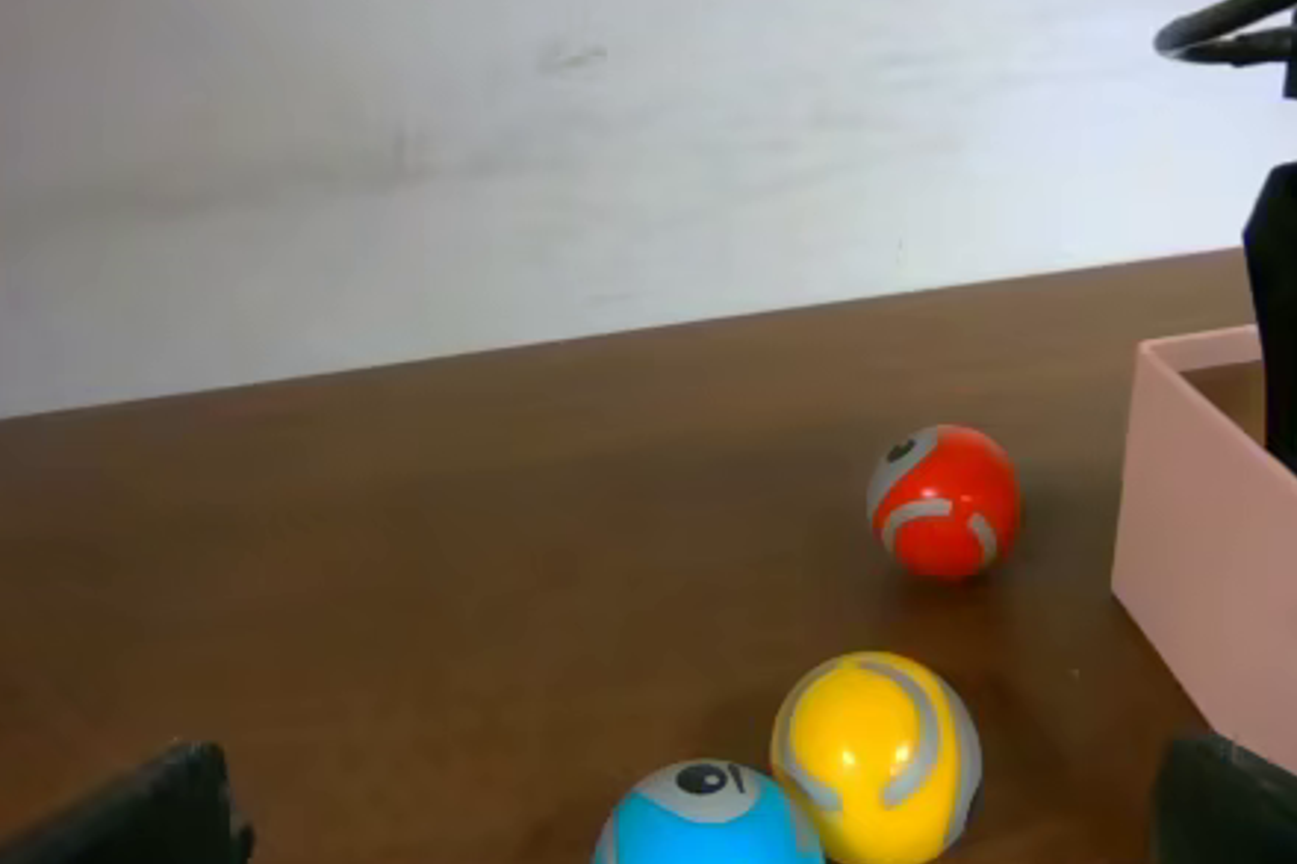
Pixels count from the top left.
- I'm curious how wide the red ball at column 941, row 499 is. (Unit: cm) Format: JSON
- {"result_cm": 5.4}
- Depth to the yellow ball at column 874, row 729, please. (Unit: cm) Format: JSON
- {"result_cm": 25.0}
